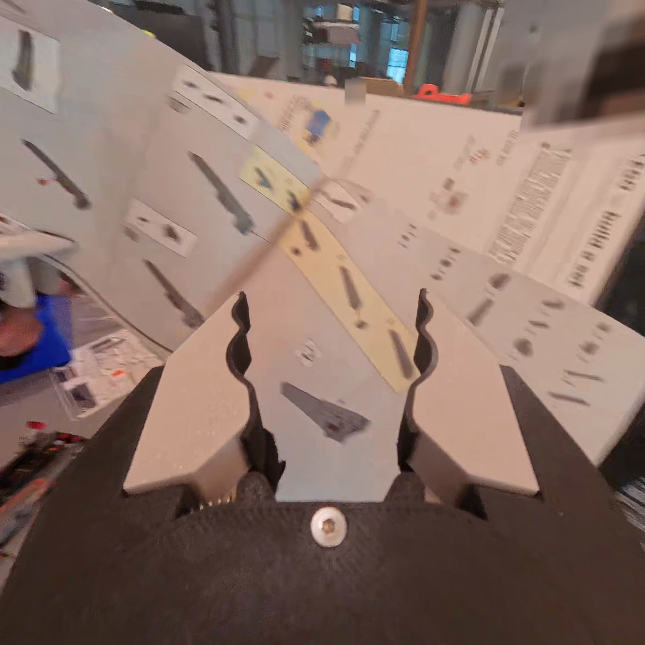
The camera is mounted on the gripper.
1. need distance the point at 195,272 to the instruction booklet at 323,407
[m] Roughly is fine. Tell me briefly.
roughly 0.16 metres
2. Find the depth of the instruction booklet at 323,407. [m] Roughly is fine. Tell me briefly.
0.20 metres or so.
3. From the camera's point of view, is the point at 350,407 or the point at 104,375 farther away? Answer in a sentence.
It's the point at 104,375.
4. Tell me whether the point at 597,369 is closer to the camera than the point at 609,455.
Yep.
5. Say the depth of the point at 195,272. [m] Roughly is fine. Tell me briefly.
Roughly 0.26 metres from the viewpoint.
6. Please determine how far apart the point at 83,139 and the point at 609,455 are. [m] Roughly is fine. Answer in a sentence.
They're about 0.48 metres apart.
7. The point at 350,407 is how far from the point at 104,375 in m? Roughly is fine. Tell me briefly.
approx 0.45 metres
